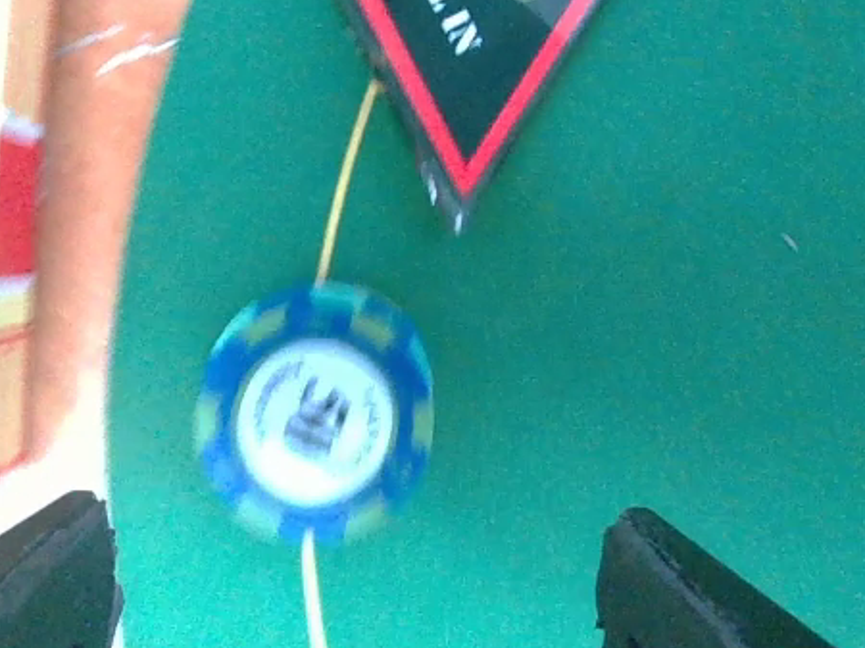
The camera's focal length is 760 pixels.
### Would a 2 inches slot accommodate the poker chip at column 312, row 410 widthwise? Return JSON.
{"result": true}

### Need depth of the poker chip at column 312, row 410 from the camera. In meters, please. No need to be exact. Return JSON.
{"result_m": 0.13}

